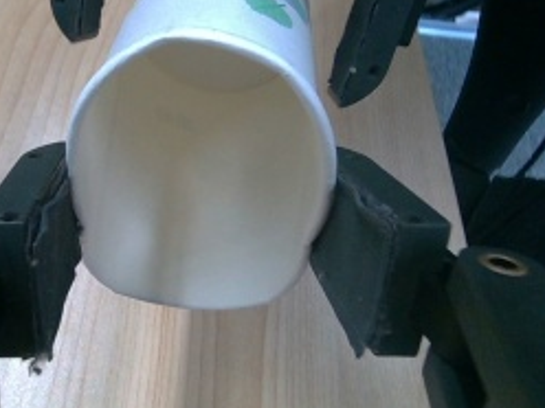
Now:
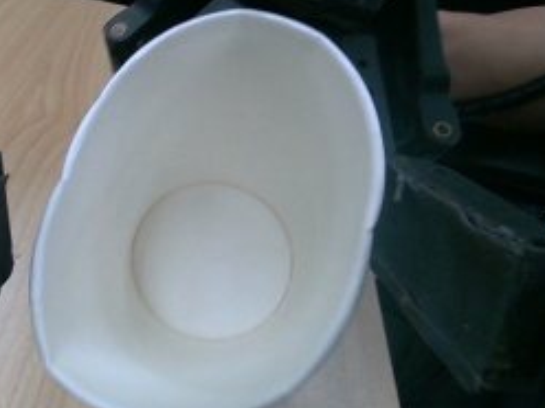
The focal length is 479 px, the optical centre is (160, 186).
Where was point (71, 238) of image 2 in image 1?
moved
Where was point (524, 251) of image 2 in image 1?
on the gripper
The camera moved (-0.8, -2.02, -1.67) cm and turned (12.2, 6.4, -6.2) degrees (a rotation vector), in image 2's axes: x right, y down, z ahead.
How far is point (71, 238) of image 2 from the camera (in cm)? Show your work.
Match in image 1: it moved, so can't triangulate
Depth ≈ 11.8 cm
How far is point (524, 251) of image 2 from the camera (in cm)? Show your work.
Match in image 1: it moves with the camera, so can't triangulate
Depth ≈ 6.5 cm
